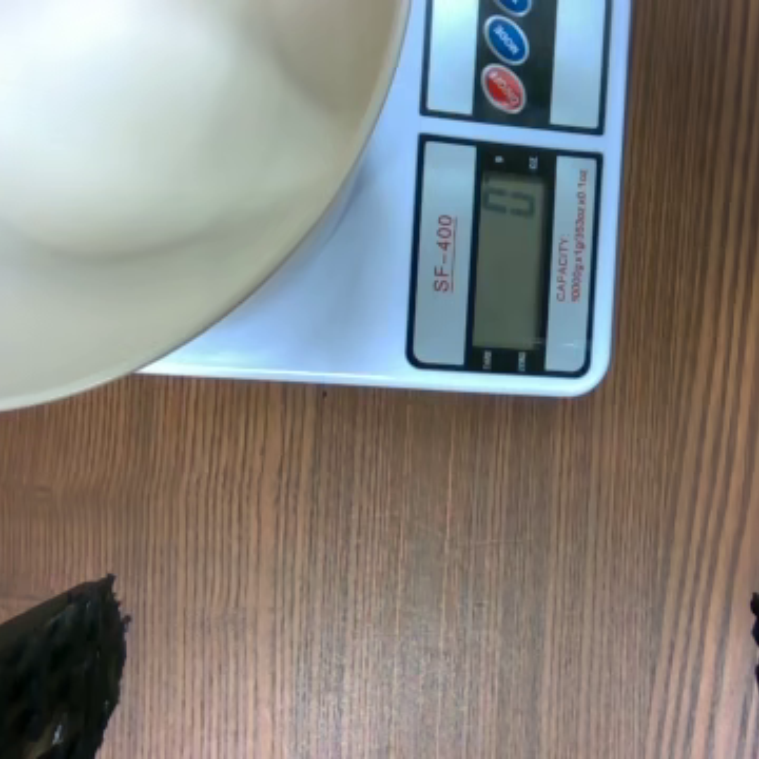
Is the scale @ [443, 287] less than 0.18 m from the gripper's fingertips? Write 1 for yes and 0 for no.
1
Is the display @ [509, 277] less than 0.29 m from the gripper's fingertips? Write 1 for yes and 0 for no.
1
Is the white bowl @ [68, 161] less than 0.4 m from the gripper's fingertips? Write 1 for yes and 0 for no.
1
